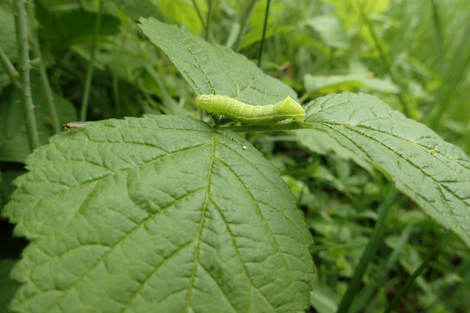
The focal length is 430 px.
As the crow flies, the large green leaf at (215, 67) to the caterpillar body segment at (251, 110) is 0.02 metres.
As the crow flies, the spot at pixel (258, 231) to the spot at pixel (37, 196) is 0.05 metres.
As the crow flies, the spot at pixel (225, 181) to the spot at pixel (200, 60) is 0.04 metres.
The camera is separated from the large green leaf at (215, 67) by 0.13 metres.
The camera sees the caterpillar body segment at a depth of 0.12 metres.
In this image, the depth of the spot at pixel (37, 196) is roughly 0.10 metres.
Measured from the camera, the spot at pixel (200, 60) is 0.13 metres away.
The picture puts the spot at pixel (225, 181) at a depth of 0.10 metres.
